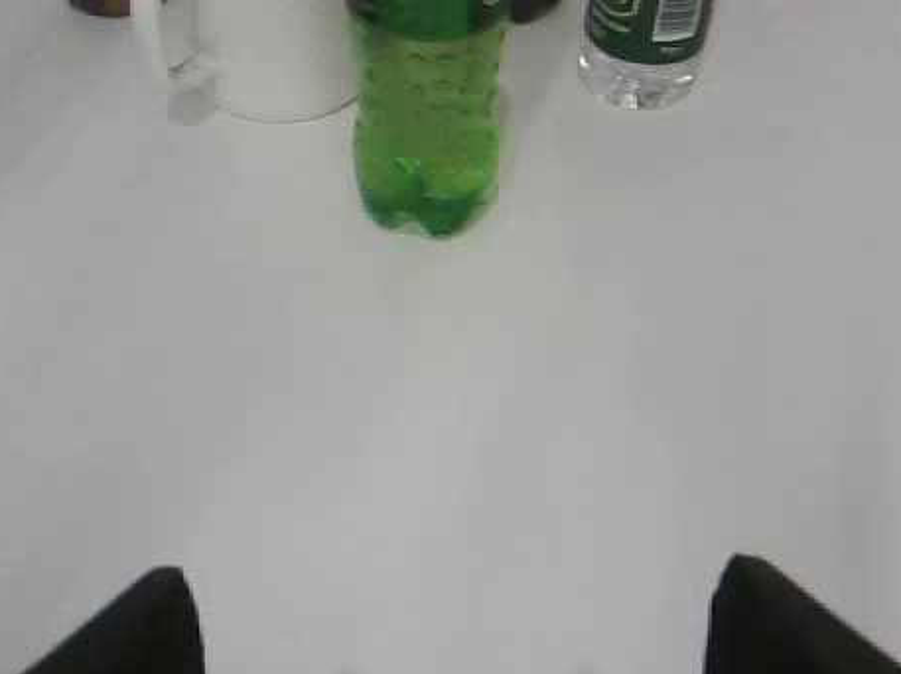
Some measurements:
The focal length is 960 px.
How deep is the bottle at x=639, y=44 relative to the fingertips, in the gripper's pointing direction (centimetres)?
Still 34.2 cm.
how much further forward from the gripper tips to the white mug
Answer in centimetres.
About 32.4 cm, forward only.
How far is the bottle at x=639, y=44 laterally from where the fingertips are (centimetres)?
8.2 cm right to line up with the bottle at x=639, y=44.
How big a vertical shift, in the tool frame, aims the gripper at the white mug (centimetres)?
4.9 cm up in the wrist view.
In which direction and by how much should the end effector translate sideways to align with the white mug (centimetres)?
For the white mug: 7.0 cm left.
